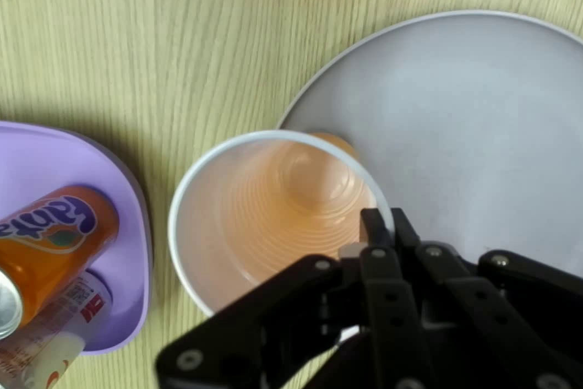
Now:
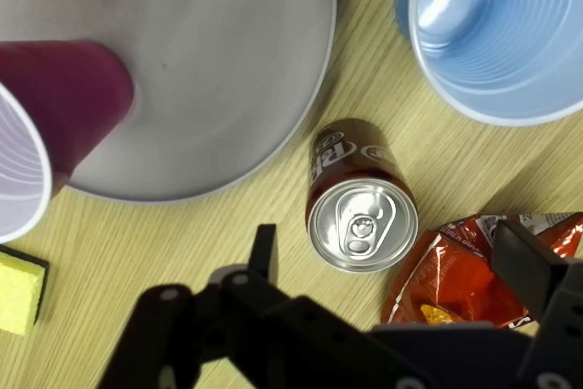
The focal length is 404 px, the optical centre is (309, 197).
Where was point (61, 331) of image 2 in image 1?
out of view
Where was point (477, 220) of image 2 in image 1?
out of view
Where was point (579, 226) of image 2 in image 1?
out of view
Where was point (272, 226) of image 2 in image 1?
moved
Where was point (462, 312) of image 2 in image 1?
out of view
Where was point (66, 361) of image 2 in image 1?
out of view
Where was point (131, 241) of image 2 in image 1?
out of view
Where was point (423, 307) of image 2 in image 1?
out of view
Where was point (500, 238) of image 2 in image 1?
on the gripper
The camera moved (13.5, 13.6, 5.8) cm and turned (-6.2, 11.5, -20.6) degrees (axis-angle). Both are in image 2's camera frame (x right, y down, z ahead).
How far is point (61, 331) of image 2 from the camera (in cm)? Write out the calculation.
Match in image 1: out of view, so can't triangulate
Depth ≈ 37.1 cm
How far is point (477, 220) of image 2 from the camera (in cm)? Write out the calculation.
Match in image 1: out of view, so can't triangulate
Depth ≈ 30.2 cm
